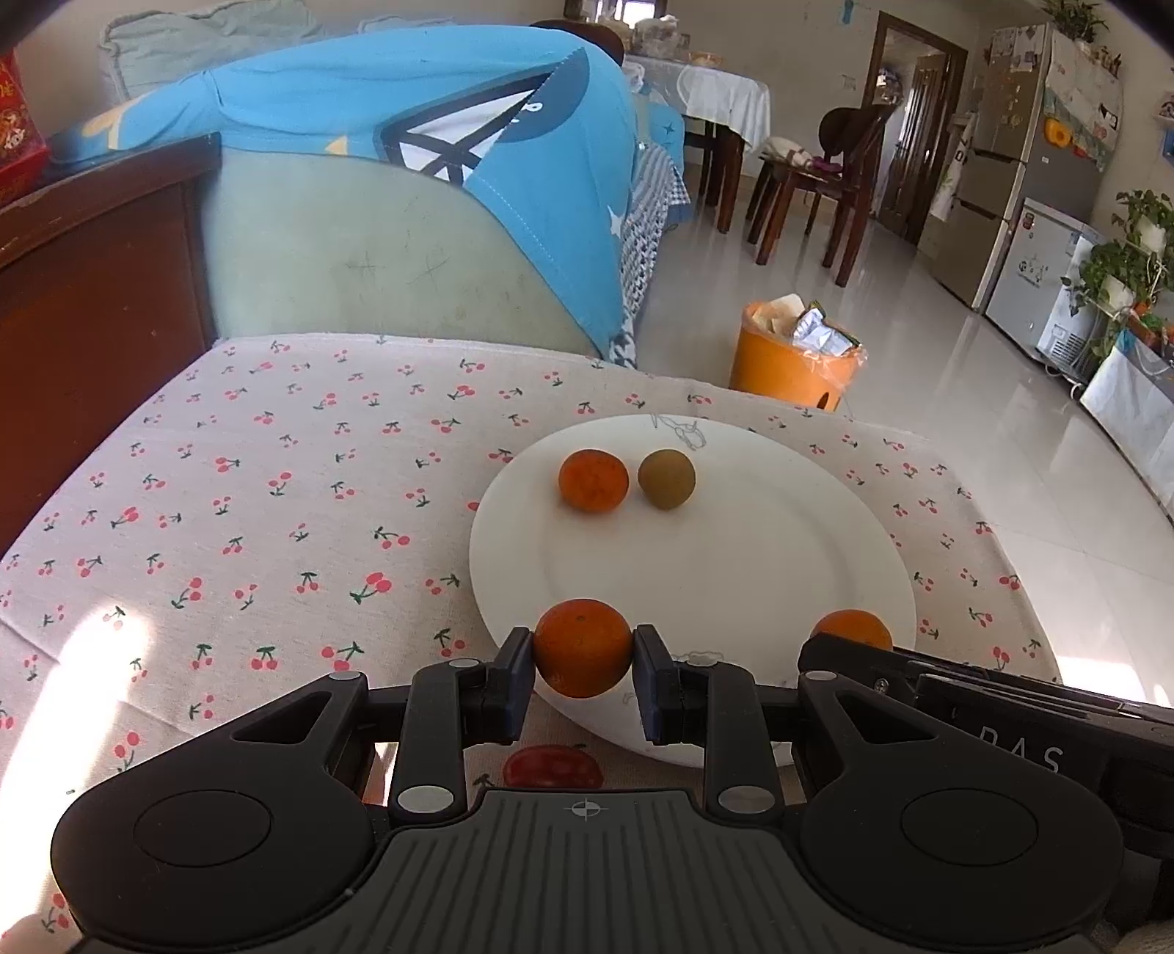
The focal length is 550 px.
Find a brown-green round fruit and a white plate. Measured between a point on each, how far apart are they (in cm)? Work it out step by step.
Brown-green round fruit: at (666, 475), depth ≈ 26.2 cm
White plate: at (735, 574), depth ≈ 24.3 cm
Gap across the image ≈ 5.5 cm
Depth gap = 26.2 - 24.3 = 1.9 cm
Distance = sqrt(gap across the image^2 + depth gap^2) = sqrt(5.5^2 + 1.9^2) = 5.8 cm
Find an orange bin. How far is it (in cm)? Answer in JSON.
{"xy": [768, 365], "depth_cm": 72.7}
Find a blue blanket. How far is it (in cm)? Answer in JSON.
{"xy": [523, 117], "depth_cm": 25.9}
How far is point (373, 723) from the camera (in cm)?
9.0
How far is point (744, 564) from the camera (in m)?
0.25
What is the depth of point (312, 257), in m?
0.32
